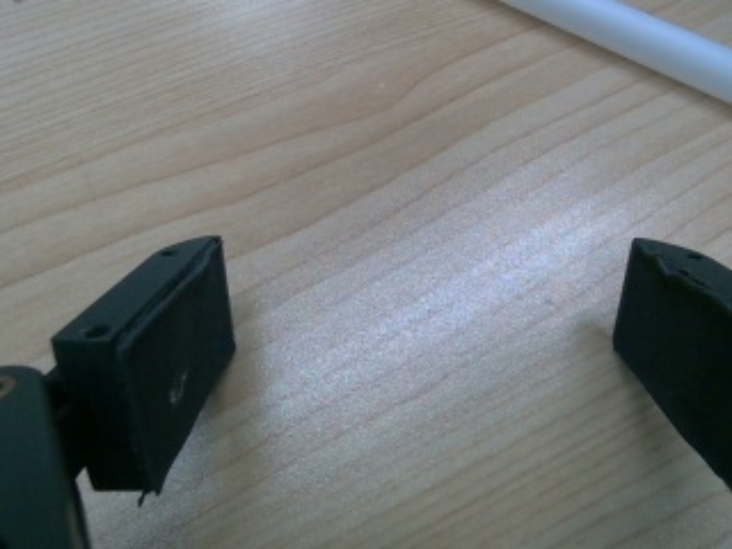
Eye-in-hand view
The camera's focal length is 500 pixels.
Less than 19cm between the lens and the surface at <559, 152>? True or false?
True.
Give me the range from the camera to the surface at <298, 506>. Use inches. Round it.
4in.
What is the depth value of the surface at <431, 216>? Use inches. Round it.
5in.
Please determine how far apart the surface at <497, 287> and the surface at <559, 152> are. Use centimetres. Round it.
4cm.
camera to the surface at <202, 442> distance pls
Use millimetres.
97mm.
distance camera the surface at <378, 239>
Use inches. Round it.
4in.
